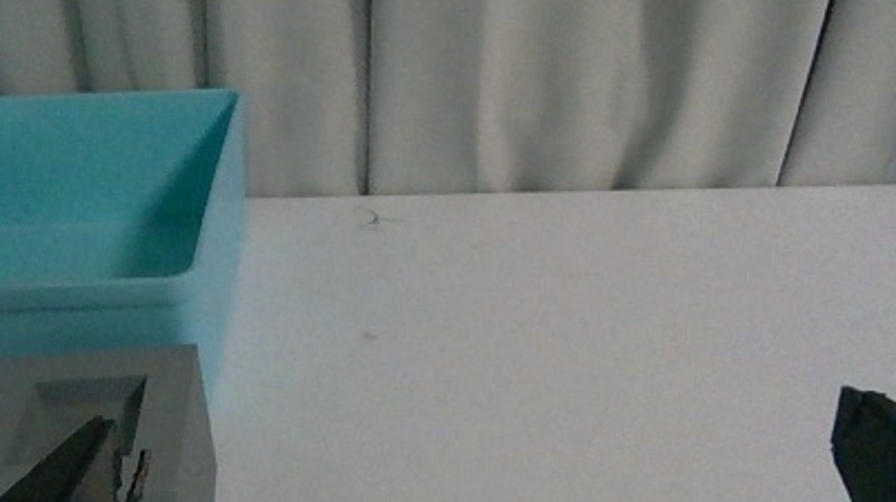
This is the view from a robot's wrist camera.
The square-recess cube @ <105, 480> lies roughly 38 millimeters from the fingertips.
